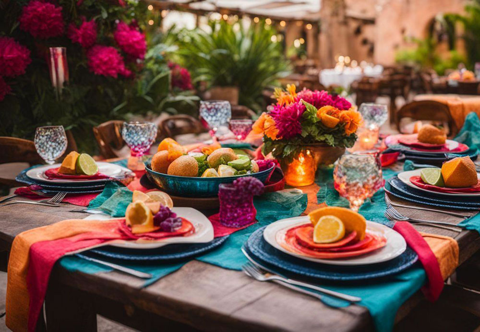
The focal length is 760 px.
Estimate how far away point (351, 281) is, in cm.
131.7
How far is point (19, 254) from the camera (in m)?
1.469
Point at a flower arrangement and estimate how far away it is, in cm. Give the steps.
Location: (306, 122)
Endpoints: (252, 128), (361, 116)
Span in pixels = sqrt((361 - 252)^2 + (128 - 116)^2) = 110 px
True span ≈ 28.2 cm
Distance = focal length * true span / span in pixels = 760 * 28.2 / 110 = 194.8 cm
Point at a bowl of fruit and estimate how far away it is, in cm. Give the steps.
Location: (202, 171)
Endpoints: (147, 174), (273, 167)
Span in pixels = sqrt((273 - 147)^2 + (174 - 167)^2) = 126 px
True span ≈ 29.3 cm
Distance = focal length * true span / span in pixels = 760 * 29.3 / 126 = 176.7 cm
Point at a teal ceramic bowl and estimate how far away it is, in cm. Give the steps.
Location: (195, 183)
Endpoints: (152, 183), (266, 180)
Span in pixels = sqrt((266 - 152)^2 + (183 - 180)^2) = 114 px
True span ≈ 25.5 cm
Distance = focal length * true span / span in pixels = 760 * 25.5 / 114 = 170.0 cm
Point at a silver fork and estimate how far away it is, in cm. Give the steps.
Location: (276, 277)
Endpoints: (241, 267), (360, 300)
Span in pixels = sqrt((360 - 241)^2 + (300 - 267)^2) = 123 px
True span ≈ 21.7 cm
Distance = focal length * true span / span in pixels = 760 * 21.7 / 123 = 134.1 cm
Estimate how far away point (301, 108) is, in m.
1.945
